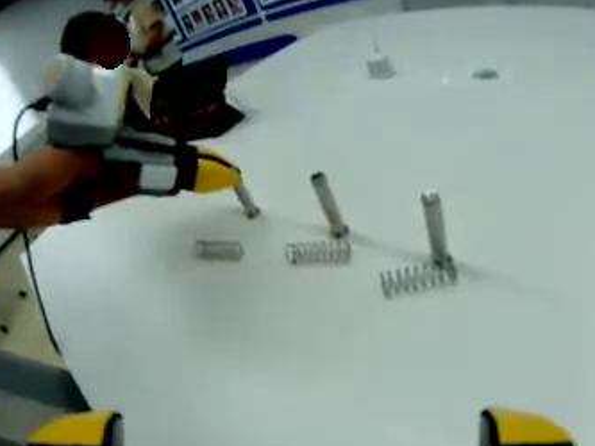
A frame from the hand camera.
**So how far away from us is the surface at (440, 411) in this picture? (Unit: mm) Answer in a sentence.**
From where the picture was taken, the surface at (440, 411) is about 168mm away.

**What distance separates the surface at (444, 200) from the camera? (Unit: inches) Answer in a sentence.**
The surface at (444, 200) sits 11.5in from the camera.

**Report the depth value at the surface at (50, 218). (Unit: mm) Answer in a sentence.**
The z-distance from the camera to the surface at (50, 218) is 273mm.

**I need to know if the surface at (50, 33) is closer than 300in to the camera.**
yes

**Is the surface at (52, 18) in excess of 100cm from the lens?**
yes

